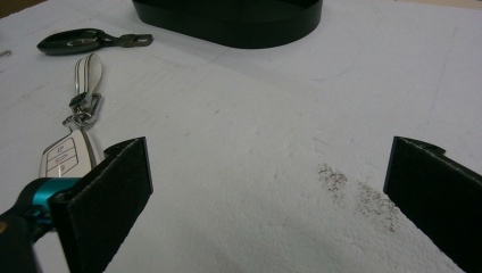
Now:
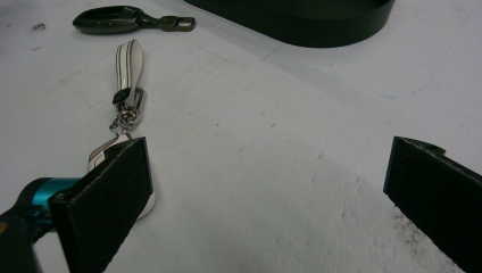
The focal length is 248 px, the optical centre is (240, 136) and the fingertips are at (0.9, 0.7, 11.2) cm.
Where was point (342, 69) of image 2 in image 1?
[280, 63]
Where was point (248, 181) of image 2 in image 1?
[192, 158]
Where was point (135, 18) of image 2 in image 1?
[96, 38]
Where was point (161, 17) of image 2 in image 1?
[122, 35]
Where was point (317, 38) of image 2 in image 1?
[258, 40]
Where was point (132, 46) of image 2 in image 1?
[90, 58]
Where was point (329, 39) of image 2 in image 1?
[268, 40]
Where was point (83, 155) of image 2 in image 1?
[39, 154]
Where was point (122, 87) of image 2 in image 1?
[80, 92]
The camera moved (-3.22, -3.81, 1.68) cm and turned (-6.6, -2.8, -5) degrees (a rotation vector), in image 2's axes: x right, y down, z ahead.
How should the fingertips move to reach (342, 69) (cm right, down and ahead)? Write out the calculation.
In image 1: (280, 63)
Lens distortion: small
Without the rotation = (280, 63) rotated by (6.6, 2.8, 5) degrees = (302, 34)
Disparity in x = 302 - 342 = -40 px
Pixels from centre = 302 - 240 = 62 px
Depth = (focal length * move right - pixels from centre * move ahead) / disparity = (248 * (-3.22) - 62 * 1.68) / (-40) = (-798.56 - 104.16) / (-40) = -902.72 / (-40) = 22.6 cm
Right of the camera = (x - centre x) * depth / focal length = (342 - 240) * 22.6 / 248 = 9.3 cm
Down from the camera = (y - centre y) * depth / focal length = (69 - 136) * 22.6 / 248 = -6.1 cm
Offset = (right, down, depth) - fingertips = (9.3, -6.1, 22.6) - (0.9, 0.7, 11.2) = (8.4, -6.8, 11.4) cm
Would closing now pinch that exact spot? no
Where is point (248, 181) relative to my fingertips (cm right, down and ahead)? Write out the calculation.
In image 1: (192, 158)
Lens distortion: small
Without the rotation = (192, 158) rotated by (6.6, 2.8, 5) degrees = (204, 126)
Disparity in y = 126 - 181 = -55 px
Pixels from centre = 126 - 136 = -10 px
Depth = (focal length * move down - pixels from centre * move ahead) / disparity = (248 * (-3.81) - (-10) * 1.68) / (-55) = (-944.88 - (-16.8)) / (-55) = -928.08 / (-55) = 16.9 cm
Right of the camera = (x - centre x) * depth / focal length = (248 - 240) * 16.9 / 248 = 0.5 cm
Down from the camera = (y - centre y) * depth / focal length = (181 - 136) * 16.9 / 248 = 3.1 cm
Offset = (right, down, depth) - fingertips = (0.5, 3.1, 16.9) - (0.9, 0.7, 11.2) = (-0.4, 2.4, 5.7) cm
Would closing now pinch that exact spot? no
